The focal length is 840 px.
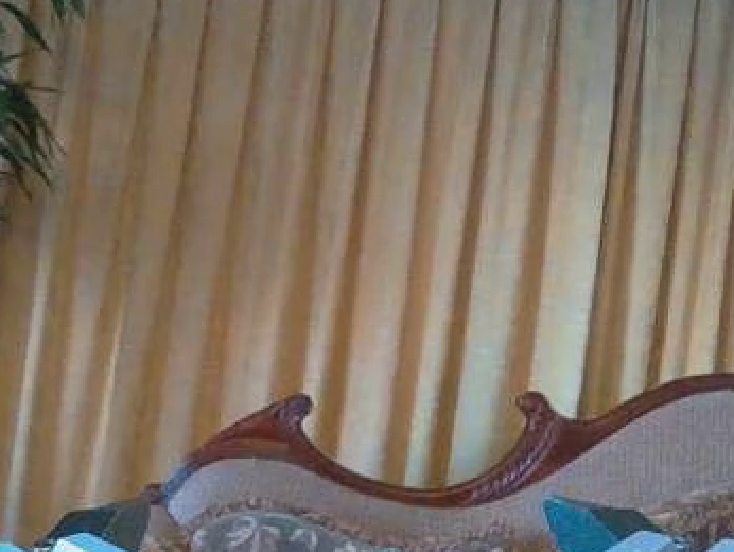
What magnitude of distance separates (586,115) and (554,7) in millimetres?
351

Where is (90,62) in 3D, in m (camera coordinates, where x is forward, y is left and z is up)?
(2.552, 0.855, 0.658)

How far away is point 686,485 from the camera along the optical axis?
1.908 metres

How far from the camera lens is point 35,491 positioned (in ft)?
8.031

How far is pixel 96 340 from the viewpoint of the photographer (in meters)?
2.505

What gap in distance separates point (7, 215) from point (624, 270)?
1900mm

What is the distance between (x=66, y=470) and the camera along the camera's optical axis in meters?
2.484

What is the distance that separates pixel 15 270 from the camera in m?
2.498

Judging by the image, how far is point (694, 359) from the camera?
8.523ft

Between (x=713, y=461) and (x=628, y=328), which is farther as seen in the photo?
(x=628, y=328)

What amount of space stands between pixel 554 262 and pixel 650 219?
0.329 metres

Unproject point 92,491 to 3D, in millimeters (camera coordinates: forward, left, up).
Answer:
(2432, 827, -648)

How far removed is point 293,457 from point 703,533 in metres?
0.890

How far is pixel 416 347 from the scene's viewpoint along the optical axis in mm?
2532

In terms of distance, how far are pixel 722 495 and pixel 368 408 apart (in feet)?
3.444

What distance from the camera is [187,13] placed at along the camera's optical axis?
2579mm

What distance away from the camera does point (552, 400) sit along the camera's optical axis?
2.497 metres

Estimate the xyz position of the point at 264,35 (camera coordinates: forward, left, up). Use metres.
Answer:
(2.588, 0.319, 0.739)

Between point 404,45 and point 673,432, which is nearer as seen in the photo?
point 673,432

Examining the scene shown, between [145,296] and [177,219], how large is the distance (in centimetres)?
25.3
